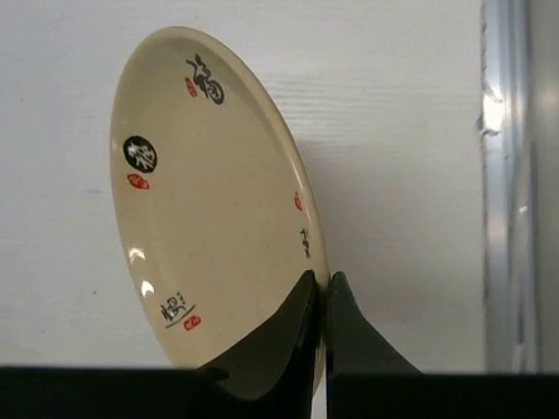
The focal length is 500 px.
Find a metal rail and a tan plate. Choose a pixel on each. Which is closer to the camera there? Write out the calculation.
Metal rail: at (507, 145), depth ≈ 30.6 cm
Tan plate: at (215, 202), depth ≈ 19.5 cm
Depths: 19.5 < 30.6
Closer to the camera: tan plate
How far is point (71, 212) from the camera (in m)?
0.316
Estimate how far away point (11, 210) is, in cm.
31.8
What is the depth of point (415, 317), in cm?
31.1
